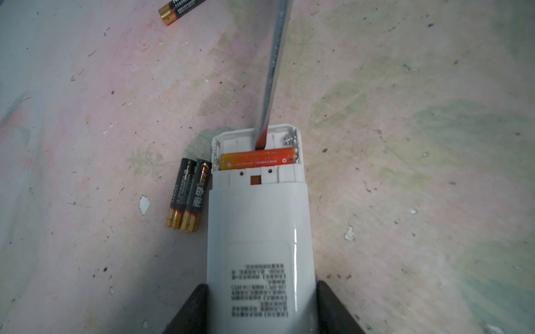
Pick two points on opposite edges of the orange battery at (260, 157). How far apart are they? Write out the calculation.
Real size: about 4.2 cm
Edge pixels: (220, 162), (297, 154)
Apparent size = sqrt((297 - 220)^2 + (162 - 154)^2) = 77 px
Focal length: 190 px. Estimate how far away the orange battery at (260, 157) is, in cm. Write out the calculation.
Distance from the camera = focal length * real size / apparent size = 190 * 4.2 / 77 = 10.4 cm
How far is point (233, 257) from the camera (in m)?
0.088
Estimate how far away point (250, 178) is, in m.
0.098
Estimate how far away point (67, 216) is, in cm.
15.9
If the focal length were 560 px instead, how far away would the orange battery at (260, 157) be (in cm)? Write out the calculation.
Distance from the camera = focal length * real size / apparent size = 560 * 4.2 / 77 = 30.5 cm
